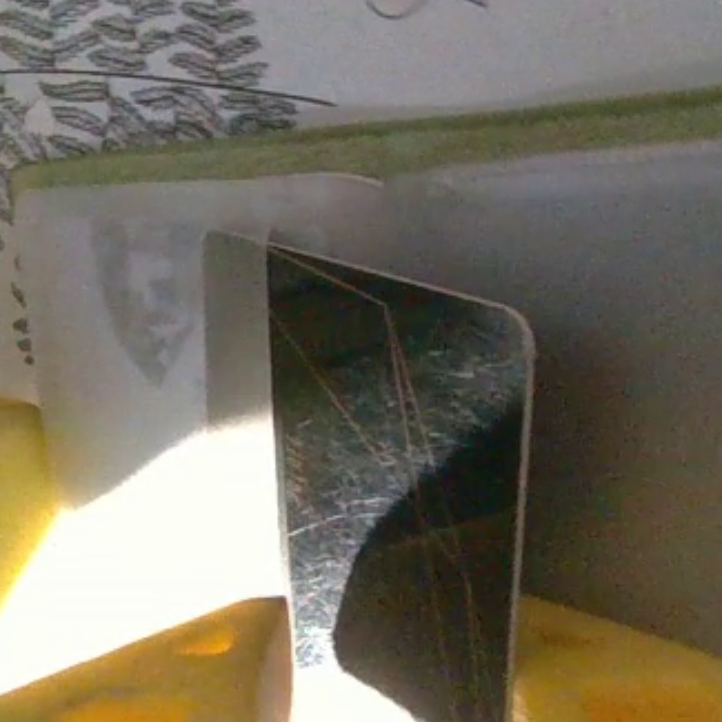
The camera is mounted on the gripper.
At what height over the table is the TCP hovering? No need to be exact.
2cm.
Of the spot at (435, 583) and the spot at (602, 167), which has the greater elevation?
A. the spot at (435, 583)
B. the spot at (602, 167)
A
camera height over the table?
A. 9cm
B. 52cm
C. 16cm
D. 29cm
A
